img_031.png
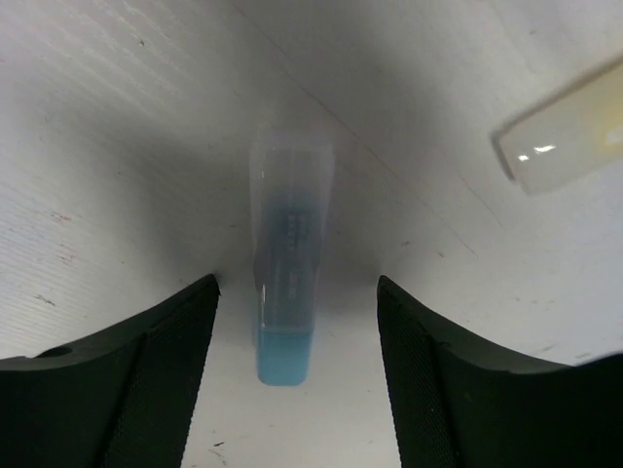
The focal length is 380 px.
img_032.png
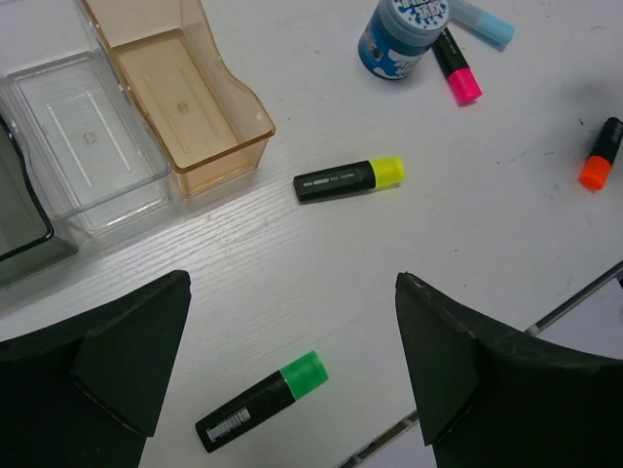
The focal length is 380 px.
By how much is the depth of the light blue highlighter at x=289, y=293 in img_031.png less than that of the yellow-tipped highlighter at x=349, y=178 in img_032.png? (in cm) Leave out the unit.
21.1
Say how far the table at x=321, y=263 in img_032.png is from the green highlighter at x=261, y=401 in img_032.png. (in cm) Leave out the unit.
12.1
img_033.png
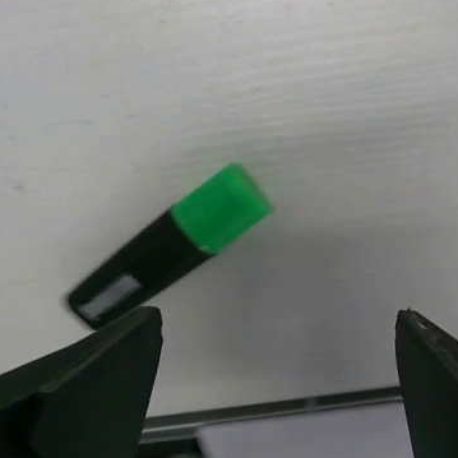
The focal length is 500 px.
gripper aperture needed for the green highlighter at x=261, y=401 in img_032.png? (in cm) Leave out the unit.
2.7
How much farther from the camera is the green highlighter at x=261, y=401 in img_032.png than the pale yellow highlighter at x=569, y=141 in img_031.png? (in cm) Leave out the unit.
17.9
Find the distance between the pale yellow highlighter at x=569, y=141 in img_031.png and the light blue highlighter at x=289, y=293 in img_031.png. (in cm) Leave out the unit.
9.7
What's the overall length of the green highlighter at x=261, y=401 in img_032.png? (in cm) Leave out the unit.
10.5
